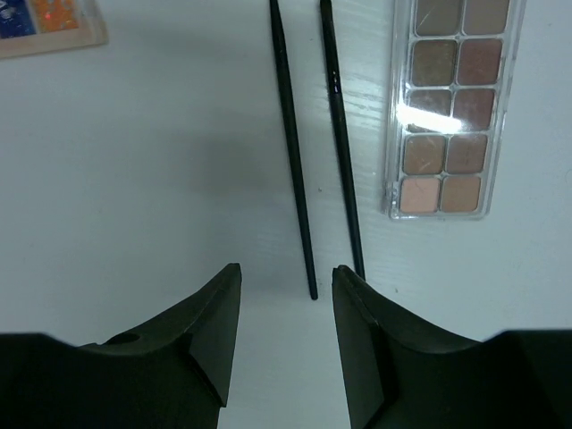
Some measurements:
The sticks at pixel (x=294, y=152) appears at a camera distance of 175 mm.
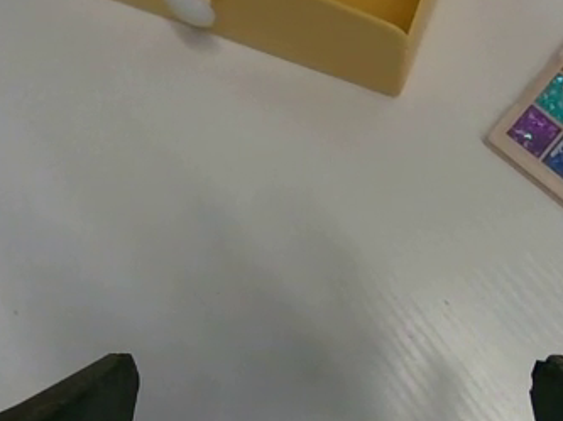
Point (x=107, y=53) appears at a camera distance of 322 mm.
